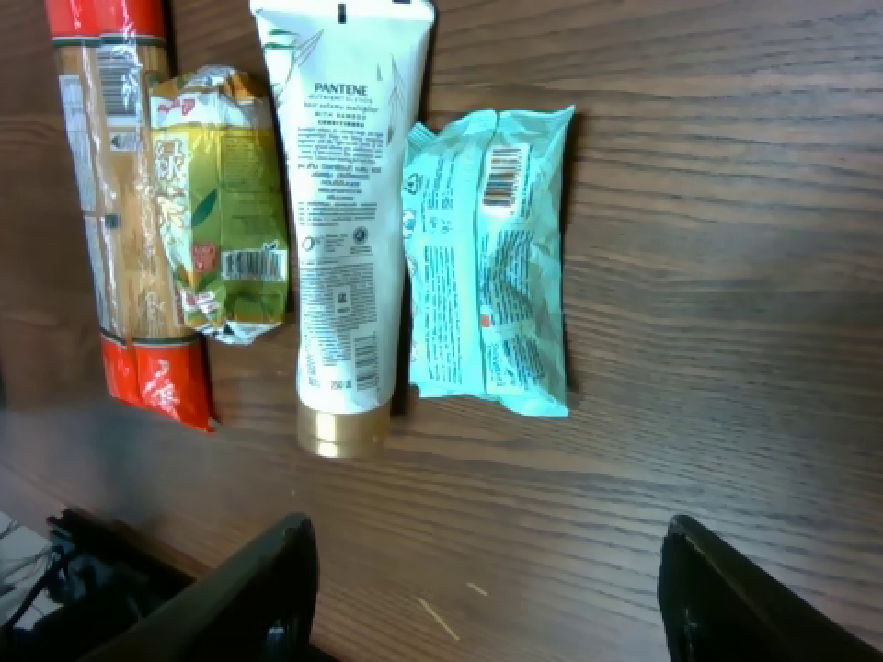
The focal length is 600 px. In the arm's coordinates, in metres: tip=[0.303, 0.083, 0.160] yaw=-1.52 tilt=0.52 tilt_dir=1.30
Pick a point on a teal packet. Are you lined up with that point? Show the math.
Teal packet: pixel (481, 190)
Going straight down, the gripper lands at: (691, 318)
Offset right in the image: about -0.080 m
Offset up in the image: about 0.049 m
Image right, in the arm's axes = (cos(yaw), sin(yaw)) = (cos(-1.52), sin(-1.52)) = (0.051, -0.999)
Image up, in the arm's axes = (-sin(yaw), cos(yaw)) = (0.999, 0.051)
Move = offset right * image right + offset up * image up = -0.080 * (0.051, -0.999) + 0.049 * (0.999, 0.051) = (0.045, 0.082) m
Target = tip + move = (0.303, 0.083) + (0.045, 0.082) = (0.348, 0.165) m
Distance to move = sqrt(0.045^2 + 0.082^2) = 0.094 m
Lined up (within 0.02 m)? 0.094 >= 0.02, so no
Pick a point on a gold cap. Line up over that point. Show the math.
Gold cap: pixel (337, 434)
Going straight down, the gripper lands at: (691, 318)
Offset right in the image: about -0.152 m
Offset up in the image: about -0.067 m
Image right, in the arm's axes = (cos(yaw), sin(yaw)) = (cos(-1.52), sin(-1.52)) = (0.051, -0.999)
Image up, in the arm's axes = (-sin(yaw), cos(yaw)) = (0.999, 0.051)
Move = offset right * image right + offset up * image up = -0.152 * (0.051, -0.999) + (-0.067) * (0.999, 0.051) = (-0.075, 0.148) m
Target = tip + move = (0.303, 0.083) + (-0.075, 0.148) = (0.228, 0.231) m
Distance to move = sqrt((-0.075)^2 + 0.148^2) = 0.166 m
Lined up to begin with (within 0.02 m)? 0.166 >= 0.02, so no
